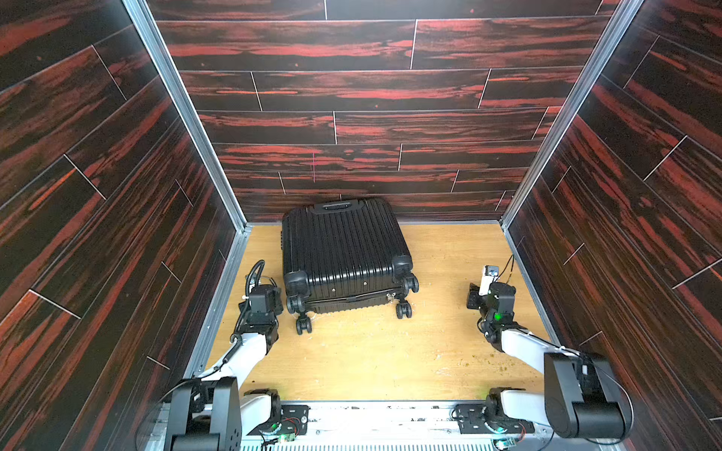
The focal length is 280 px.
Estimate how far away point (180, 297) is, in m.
0.85
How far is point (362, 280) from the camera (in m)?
0.81
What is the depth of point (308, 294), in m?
0.82
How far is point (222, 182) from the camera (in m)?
1.06
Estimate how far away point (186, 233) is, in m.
0.89
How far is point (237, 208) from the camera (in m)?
1.19
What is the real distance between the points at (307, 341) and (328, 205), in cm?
47.5
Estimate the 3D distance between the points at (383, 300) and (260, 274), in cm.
39.5
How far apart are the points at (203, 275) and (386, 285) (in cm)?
64.6
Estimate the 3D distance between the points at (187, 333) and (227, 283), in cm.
22.4
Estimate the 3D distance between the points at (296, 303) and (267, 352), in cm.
15.8
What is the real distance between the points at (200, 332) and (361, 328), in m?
0.57
